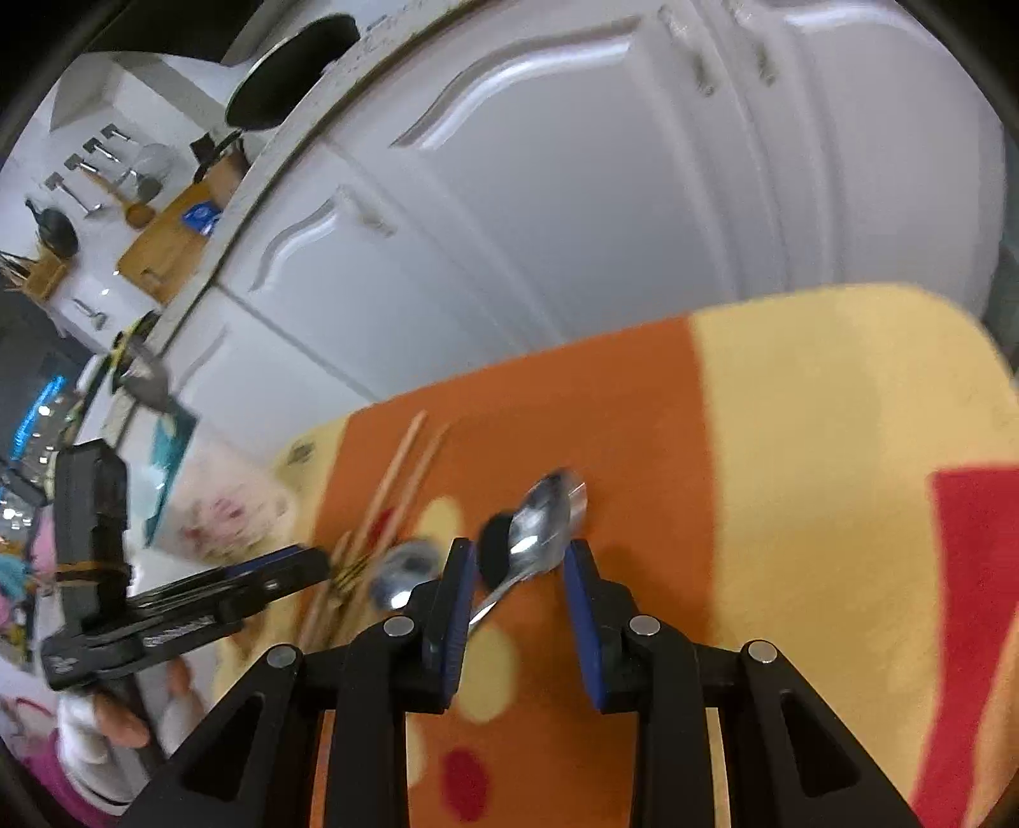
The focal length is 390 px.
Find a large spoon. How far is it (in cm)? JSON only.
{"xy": [542, 527], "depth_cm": 14.2}
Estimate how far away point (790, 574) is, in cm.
9.6
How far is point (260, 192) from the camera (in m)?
0.379
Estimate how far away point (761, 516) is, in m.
0.109
